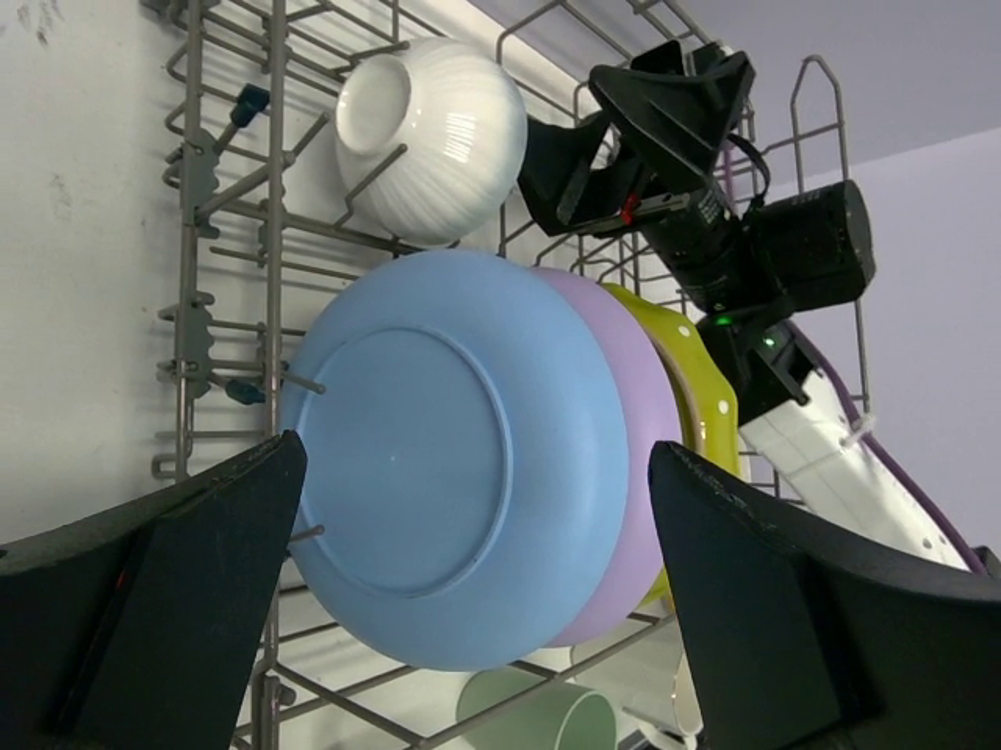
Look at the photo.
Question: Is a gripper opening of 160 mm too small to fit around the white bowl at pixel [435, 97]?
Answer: no

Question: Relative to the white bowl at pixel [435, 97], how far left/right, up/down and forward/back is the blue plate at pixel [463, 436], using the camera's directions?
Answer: 20 mm to the right, 171 mm down and 92 mm back

